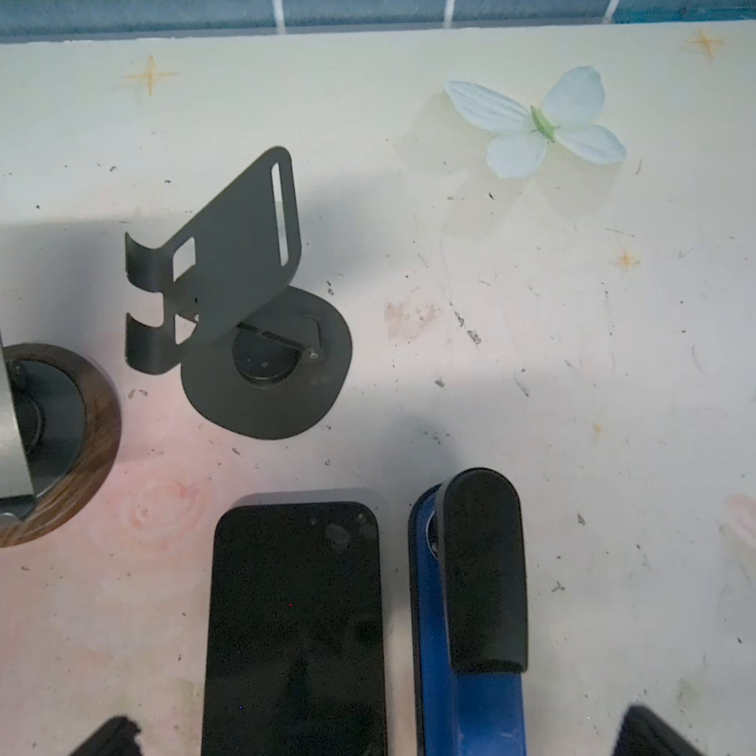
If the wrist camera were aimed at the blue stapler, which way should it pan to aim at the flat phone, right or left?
Left.
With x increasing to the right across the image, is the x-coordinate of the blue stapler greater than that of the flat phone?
Yes.
